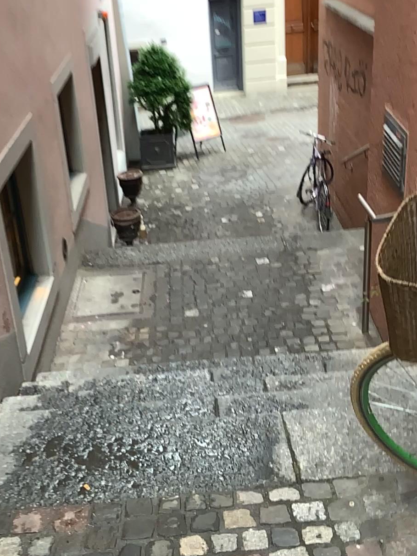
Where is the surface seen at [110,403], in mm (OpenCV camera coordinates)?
(-416, 531, 3166)

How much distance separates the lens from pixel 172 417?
2.97 metres

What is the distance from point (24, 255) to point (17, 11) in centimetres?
147

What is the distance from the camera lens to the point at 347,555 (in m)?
2.16

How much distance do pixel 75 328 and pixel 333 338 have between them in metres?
1.68

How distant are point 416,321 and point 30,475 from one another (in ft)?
4.90

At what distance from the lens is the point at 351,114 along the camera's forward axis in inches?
184

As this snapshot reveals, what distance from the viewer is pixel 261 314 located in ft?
16.5

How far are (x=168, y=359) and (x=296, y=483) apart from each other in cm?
203

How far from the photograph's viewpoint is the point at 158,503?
7.93 feet

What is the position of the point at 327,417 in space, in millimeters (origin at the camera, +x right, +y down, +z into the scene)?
(460, 539, 2899)

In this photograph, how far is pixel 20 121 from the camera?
14.2 ft

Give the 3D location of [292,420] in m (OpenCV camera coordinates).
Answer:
(0.32, 0.54, 2.85)

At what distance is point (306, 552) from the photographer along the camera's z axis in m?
2.18

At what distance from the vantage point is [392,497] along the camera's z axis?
7.77ft

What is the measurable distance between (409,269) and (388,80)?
8.42ft

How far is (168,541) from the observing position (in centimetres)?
226
